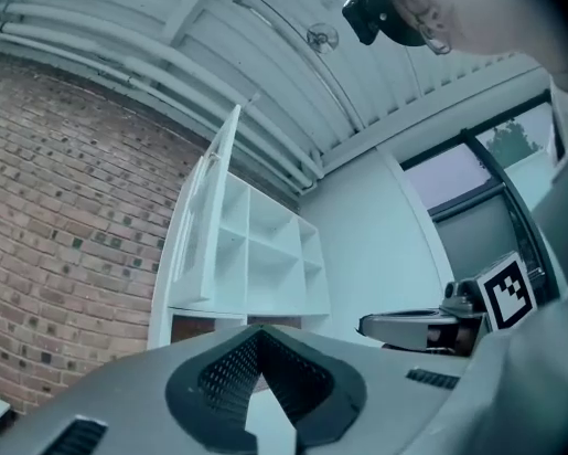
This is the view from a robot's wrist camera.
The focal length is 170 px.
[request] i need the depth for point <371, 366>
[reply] About 5.3 cm.
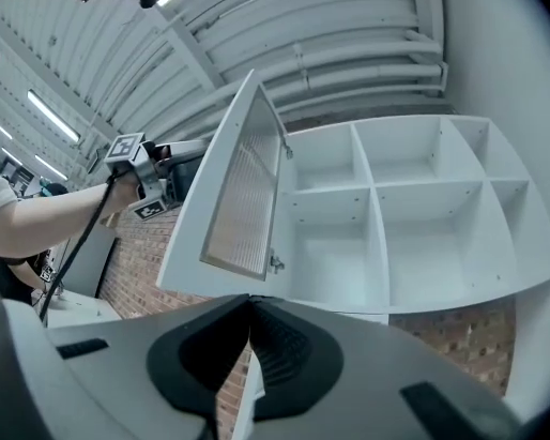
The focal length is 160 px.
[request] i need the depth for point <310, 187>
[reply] About 78.7 cm.
